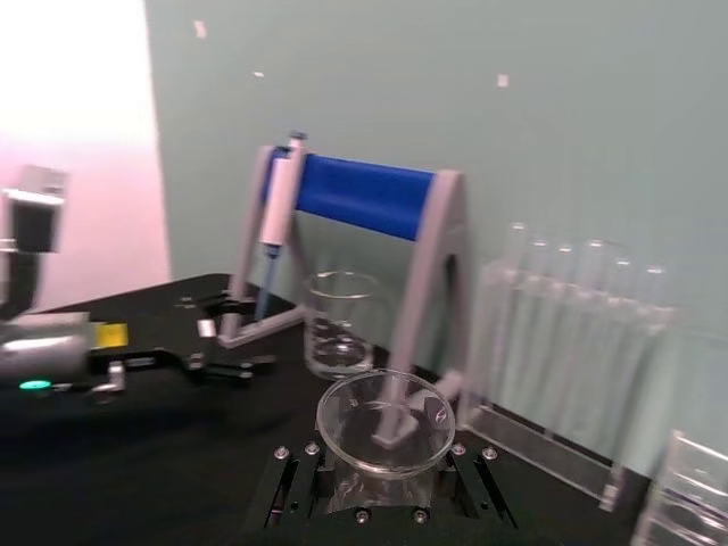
Depth of the spot at pixel (196, 480) from the viewer?
about 40.5 cm

Please compare the spot at pixel (489, 24) and the spot at pixel (692, 55) and say which is nearer to the camera.
the spot at pixel (692, 55)

What distance is the spot at pixel (258, 77) from the camera at?
about 72.4 cm

What's the depth to the spot at pixel (465, 279)?
about 48.6 cm

Determine the distance from the spot at pixel (692, 55) to the spot at pixel (258, 77).
about 58.7 cm

which one closer to camera, the spot at pixel (288, 200) or the spot at pixel (110, 18)?
the spot at pixel (288, 200)

